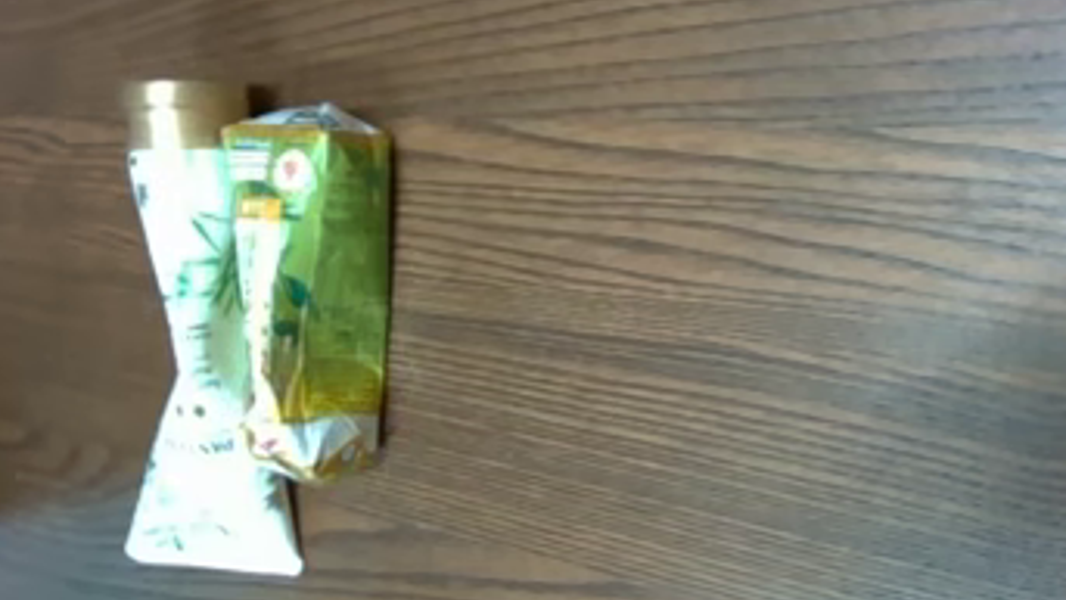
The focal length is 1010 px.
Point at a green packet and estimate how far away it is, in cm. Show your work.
Pixel: (309, 156)
Edge pixels: (305, 111), (326, 480)
Size in pixels = sqrt((326 - 305)^2 + (480 - 111)^2) = 370 px
Actual size ≈ 13.7 cm
Depth = focal length * actual size / size in pixels = 1010 * 13.7 / 370 = 37.4 cm
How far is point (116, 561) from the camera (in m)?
0.52
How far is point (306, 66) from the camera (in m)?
0.40
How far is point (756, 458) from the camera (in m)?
0.34
